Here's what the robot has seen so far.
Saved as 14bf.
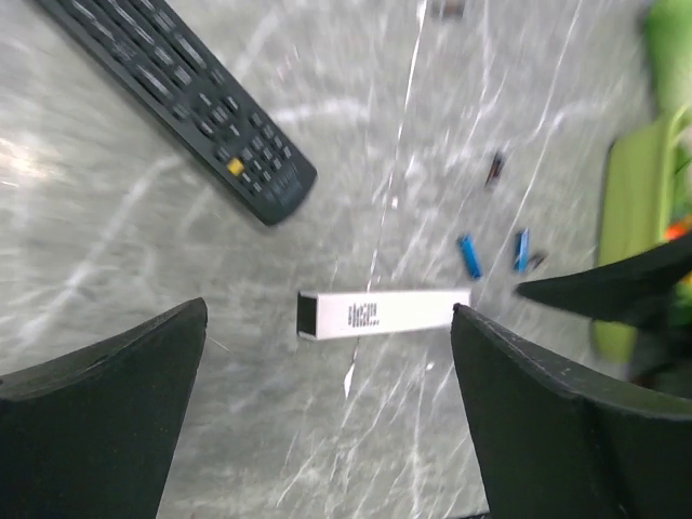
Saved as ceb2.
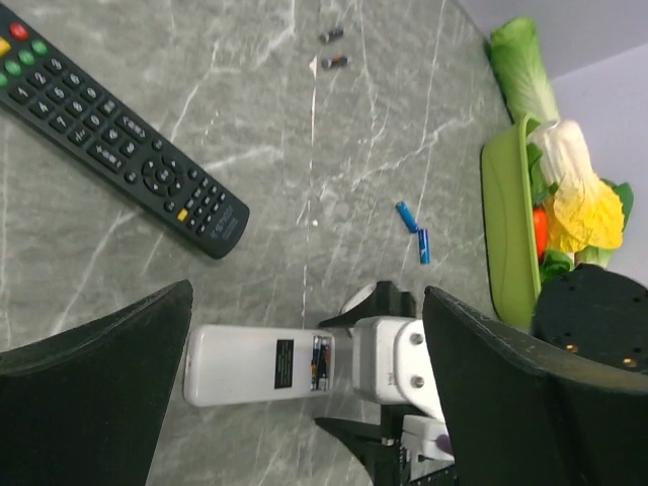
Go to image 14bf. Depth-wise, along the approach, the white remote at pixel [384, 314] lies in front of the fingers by 79 millimeters.
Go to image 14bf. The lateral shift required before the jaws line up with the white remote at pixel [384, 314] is 33 millimeters right.
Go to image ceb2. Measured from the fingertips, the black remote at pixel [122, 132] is 173 millimeters away.
